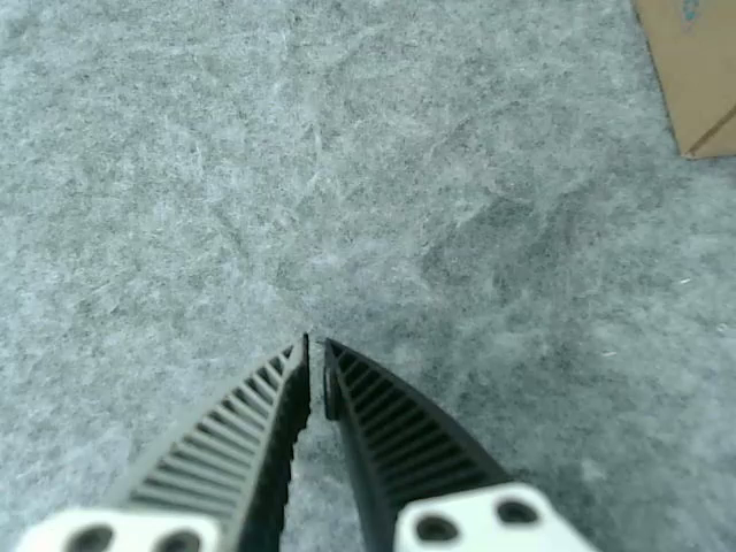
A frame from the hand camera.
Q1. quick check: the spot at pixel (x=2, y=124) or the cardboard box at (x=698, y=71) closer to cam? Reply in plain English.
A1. Going with the cardboard box at (x=698, y=71).

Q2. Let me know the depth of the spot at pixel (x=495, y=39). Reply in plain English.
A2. Maybe 7.2 in.

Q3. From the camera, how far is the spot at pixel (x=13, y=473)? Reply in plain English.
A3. The spot at pixel (x=13, y=473) sits about 5.9 in away.

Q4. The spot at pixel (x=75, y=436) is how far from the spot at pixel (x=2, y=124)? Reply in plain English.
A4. I get 4.4 in.

